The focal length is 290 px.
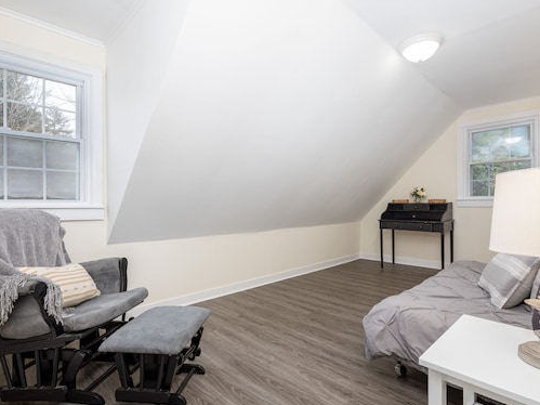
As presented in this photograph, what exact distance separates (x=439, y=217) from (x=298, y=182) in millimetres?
2343

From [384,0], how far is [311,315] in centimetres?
264

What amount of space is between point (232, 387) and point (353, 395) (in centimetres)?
70

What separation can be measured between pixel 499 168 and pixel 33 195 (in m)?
5.58

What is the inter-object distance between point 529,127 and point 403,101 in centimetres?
213

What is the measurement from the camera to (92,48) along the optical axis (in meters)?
2.52

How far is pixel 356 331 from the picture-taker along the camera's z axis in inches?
95.4

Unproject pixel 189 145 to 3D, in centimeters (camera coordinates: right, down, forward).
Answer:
(-65, -46, 238)

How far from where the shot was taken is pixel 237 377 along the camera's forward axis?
1803 millimetres

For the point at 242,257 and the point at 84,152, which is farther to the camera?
the point at 242,257

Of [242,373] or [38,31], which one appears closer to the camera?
[242,373]

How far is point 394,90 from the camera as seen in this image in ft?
10.4

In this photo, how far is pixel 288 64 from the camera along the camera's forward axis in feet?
7.54

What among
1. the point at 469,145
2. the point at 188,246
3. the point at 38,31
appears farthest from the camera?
the point at 469,145

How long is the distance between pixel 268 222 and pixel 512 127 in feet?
12.2

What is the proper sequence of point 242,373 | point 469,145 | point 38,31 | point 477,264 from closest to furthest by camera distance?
point 242,373 → point 38,31 → point 477,264 → point 469,145

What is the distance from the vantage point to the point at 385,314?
172 centimetres

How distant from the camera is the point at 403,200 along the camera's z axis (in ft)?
16.1

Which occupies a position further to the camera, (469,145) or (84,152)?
(469,145)

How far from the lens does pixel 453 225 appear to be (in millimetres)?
4517

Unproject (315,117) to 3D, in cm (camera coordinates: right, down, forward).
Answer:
(45, -83, 288)

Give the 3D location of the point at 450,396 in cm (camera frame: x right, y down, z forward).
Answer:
(100, 107, 157)

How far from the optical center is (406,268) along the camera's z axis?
15.5ft
